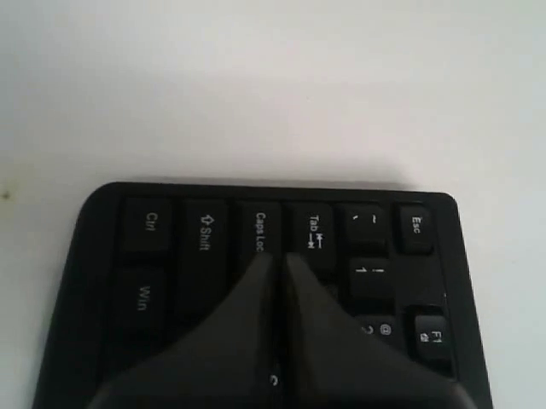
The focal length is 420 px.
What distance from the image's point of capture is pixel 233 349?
0.07m

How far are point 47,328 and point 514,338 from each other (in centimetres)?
17.4

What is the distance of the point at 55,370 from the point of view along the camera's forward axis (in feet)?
0.43

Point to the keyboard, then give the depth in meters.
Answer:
[163,226], 0.145 meters

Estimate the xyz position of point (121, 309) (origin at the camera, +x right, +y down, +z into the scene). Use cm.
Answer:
(-4.8, 3.9, 13.4)

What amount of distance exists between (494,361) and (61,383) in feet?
0.50

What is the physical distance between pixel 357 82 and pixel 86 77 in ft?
0.40

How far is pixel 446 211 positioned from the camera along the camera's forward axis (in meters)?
0.16

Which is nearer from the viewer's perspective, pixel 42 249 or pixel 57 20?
pixel 42 249

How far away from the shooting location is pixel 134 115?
180mm

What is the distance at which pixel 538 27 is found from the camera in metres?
0.23

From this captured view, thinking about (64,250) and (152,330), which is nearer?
(152,330)

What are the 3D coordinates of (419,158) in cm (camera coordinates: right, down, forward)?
(6.7, -1.3, 19.1)

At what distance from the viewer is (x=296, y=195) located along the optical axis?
157mm

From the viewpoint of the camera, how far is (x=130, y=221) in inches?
5.72

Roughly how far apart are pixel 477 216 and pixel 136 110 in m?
0.15

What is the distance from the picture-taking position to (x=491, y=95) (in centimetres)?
21.0
